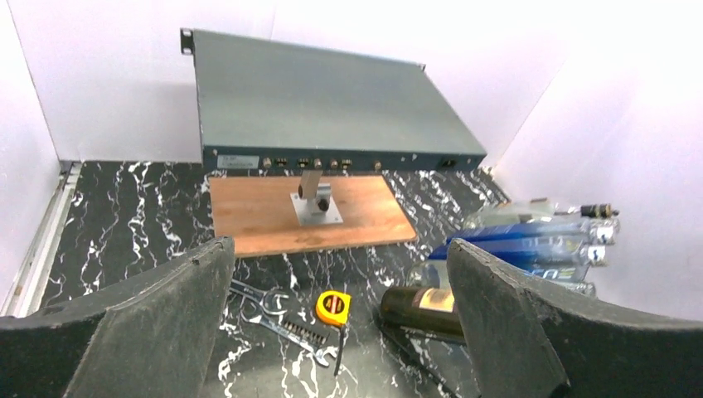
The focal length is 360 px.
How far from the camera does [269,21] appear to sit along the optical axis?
0.693 metres

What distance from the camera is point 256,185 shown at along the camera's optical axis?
817mm

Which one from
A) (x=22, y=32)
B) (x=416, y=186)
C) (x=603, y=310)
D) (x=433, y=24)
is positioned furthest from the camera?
(x=416, y=186)

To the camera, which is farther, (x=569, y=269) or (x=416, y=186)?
(x=416, y=186)

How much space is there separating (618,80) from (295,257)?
859 mm

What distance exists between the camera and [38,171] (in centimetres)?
66.2

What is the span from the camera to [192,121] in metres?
0.782

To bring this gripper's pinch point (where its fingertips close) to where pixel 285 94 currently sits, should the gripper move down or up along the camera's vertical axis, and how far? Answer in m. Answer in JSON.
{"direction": "up", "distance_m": 0.179}

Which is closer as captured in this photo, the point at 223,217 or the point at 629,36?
the point at 223,217

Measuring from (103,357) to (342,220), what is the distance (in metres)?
0.737

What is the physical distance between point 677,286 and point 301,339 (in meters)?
0.782

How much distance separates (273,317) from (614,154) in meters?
0.860

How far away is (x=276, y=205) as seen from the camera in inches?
30.90

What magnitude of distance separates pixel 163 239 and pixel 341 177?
43.9 cm

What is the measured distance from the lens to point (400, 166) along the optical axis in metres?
0.548

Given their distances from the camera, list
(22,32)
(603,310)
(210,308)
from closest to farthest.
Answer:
(603,310)
(210,308)
(22,32)

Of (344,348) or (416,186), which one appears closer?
(344,348)

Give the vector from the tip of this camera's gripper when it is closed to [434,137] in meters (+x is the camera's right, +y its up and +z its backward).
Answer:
(0.147, 0.123, -0.427)

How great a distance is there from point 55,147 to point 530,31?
1.107 m

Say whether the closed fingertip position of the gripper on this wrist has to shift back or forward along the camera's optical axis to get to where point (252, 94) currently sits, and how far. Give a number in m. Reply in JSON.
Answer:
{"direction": "forward", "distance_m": 0.357}

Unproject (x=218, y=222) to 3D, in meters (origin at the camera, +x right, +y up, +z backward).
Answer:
(-0.250, -0.040, -0.709)

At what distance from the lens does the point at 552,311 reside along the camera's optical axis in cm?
7.6

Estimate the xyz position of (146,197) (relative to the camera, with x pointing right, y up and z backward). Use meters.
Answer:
(-0.403, 0.010, -0.722)

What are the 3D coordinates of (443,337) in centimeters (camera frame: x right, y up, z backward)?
(15.2, -20.8, -54.8)

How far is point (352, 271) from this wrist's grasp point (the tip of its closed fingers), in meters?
0.585

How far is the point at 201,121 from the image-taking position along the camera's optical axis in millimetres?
439

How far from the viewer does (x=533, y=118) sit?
106.1 centimetres
